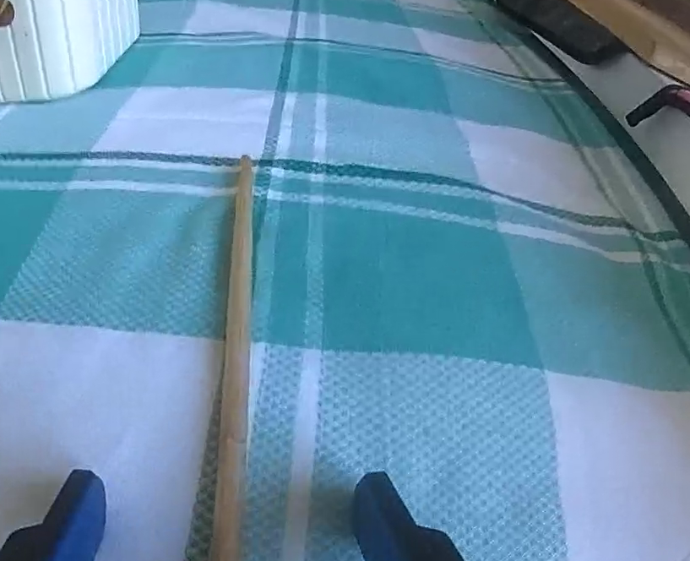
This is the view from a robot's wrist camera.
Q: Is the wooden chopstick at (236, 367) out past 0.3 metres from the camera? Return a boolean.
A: false
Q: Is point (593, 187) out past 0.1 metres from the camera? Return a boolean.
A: true
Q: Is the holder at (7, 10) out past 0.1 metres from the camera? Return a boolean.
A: true
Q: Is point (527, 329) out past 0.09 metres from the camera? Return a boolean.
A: true
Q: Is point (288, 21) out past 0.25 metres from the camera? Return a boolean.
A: true
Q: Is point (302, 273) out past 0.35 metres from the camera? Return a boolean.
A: false
